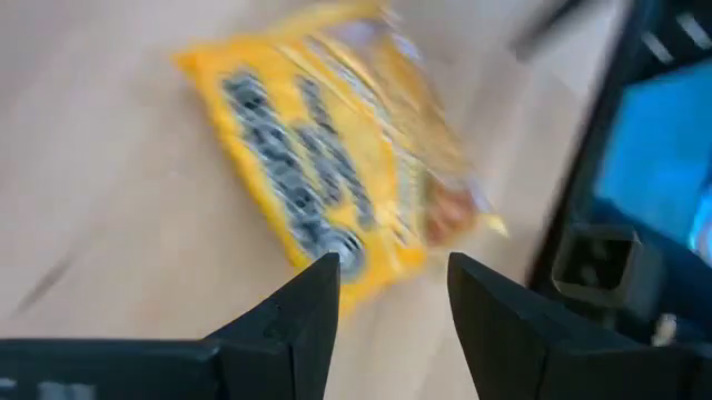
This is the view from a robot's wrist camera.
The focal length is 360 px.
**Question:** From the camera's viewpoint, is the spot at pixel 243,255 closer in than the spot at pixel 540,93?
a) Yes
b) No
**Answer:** a

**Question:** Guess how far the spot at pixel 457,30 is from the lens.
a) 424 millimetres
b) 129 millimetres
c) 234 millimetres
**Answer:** c

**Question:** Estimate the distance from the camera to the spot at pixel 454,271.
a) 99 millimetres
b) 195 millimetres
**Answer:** a

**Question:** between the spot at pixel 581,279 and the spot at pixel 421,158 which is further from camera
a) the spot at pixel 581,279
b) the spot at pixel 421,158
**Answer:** a

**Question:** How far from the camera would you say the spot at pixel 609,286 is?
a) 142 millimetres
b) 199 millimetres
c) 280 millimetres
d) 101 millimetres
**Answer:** b

